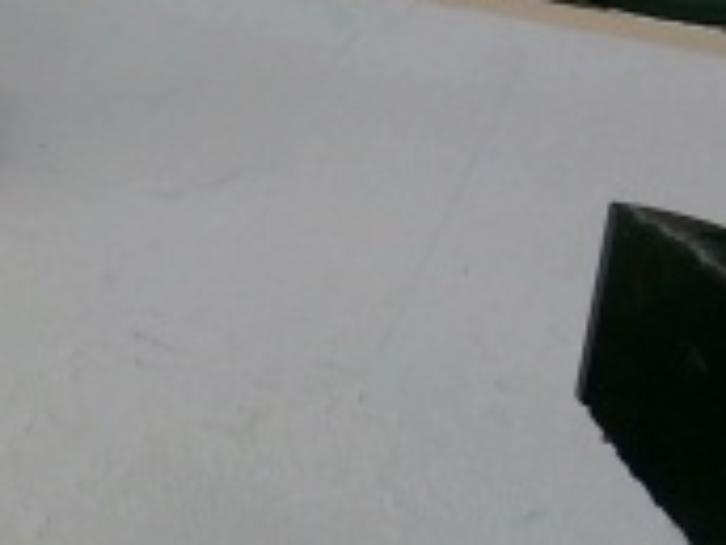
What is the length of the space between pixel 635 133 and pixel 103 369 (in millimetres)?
226

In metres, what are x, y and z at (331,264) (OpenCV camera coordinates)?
(-0.011, -0.003, 0.290)

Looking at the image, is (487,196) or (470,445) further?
(487,196)

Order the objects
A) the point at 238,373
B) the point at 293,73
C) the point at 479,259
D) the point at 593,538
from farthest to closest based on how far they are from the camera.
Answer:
the point at 293,73, the point at 479,259, the point at 238,373, the point at 593,538

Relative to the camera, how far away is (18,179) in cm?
30.9

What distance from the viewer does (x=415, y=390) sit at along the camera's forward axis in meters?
0.252

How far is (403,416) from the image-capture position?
0.244m

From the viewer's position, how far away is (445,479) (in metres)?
0.229

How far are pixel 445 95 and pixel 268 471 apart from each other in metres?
0.206

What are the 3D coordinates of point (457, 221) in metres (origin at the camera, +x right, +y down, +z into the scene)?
(0.030, -0.016, 0.314)

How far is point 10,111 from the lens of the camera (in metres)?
0.345

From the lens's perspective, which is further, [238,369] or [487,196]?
[487,196]

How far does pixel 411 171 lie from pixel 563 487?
0.140 metres

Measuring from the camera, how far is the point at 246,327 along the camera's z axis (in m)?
0.263

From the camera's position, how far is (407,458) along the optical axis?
0.233 metres

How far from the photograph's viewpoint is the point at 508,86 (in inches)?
15.40

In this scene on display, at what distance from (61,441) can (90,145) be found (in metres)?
0.144

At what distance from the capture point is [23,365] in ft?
0.788

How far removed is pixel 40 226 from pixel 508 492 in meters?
0.168

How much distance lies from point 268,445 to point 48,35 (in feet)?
0.834

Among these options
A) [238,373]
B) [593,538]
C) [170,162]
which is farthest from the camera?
[170,162]

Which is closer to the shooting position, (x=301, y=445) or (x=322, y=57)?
(x=301, y=445)

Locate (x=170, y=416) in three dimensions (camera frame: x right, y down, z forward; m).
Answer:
(-0.050, 0.037, 0.234)
